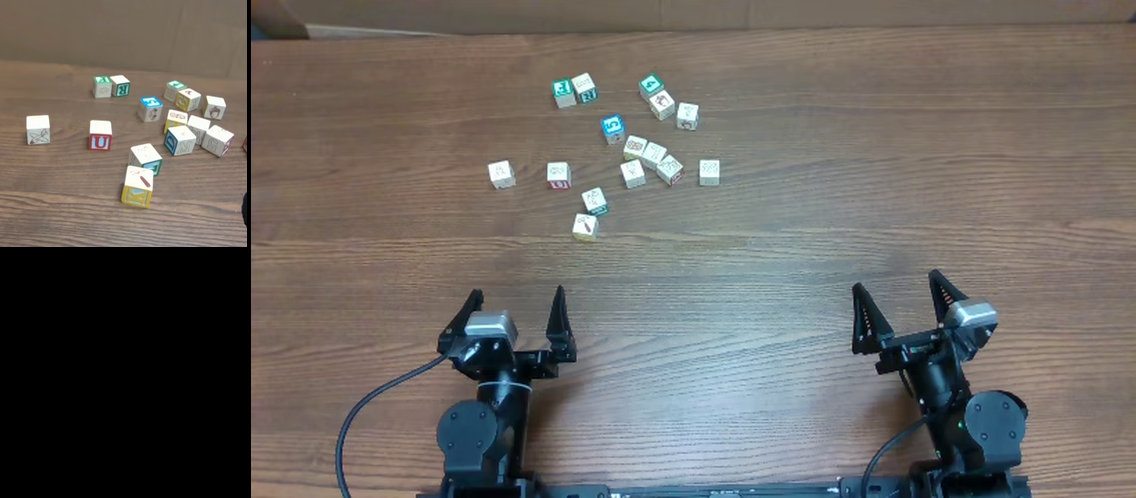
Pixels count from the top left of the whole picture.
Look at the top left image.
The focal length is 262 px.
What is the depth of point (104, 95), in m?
0.48
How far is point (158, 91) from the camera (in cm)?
53.2
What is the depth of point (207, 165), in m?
0.35
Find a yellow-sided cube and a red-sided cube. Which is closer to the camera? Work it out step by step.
Yellow-sided cube: pixel (138, 187), depth: about 27.1 cm
Red-sided cube: pixel (99, 136), depth: about 34.6 cm
Comparison: 27.1 < 34.6
Closer to the camera: yellow-sided cube
